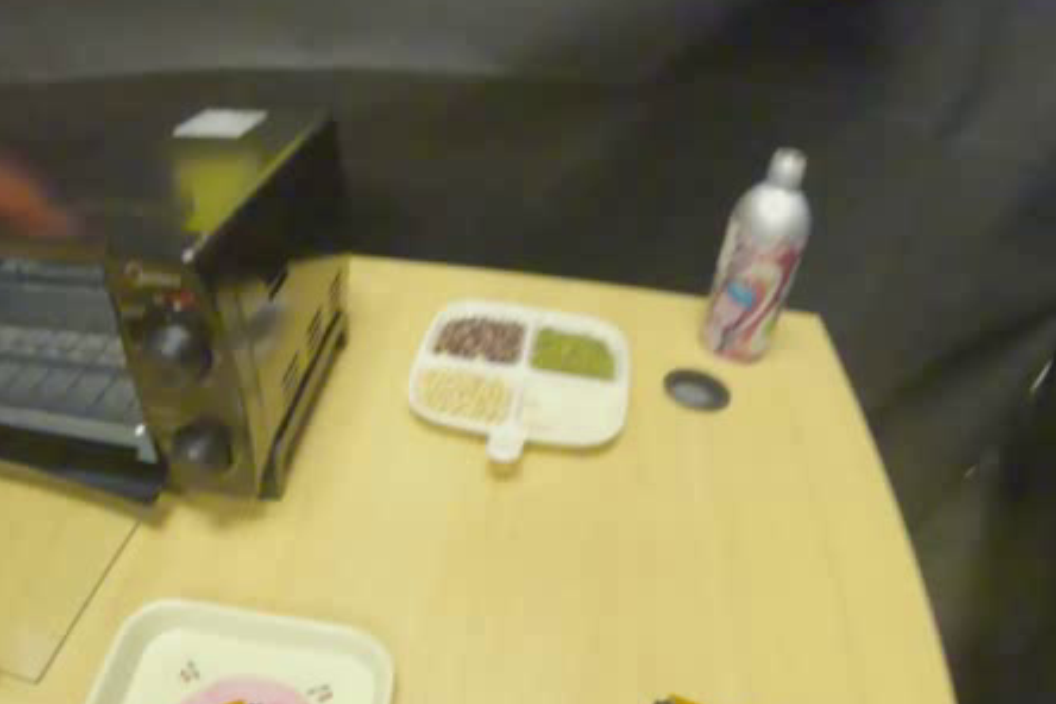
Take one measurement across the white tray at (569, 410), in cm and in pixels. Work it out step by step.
Real size ≈ 16.3 cm
Edges: (410, 367), (626, 404)
Apparent size = √((626 − 410)² + (404 − 367)²) = 219 px
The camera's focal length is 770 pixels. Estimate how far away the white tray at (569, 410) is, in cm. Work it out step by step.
Distance = focal length × real size / apparent size = 770 × 16.3 / 219 = 57.3 cm
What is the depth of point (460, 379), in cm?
56.5
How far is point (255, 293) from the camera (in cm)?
40.3
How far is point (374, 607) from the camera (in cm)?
41.4
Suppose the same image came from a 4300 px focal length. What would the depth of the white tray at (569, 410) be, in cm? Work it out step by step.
Distance = focal length × real size / apparent size = 4300 × 16.3 / 219 = 320.0 cm
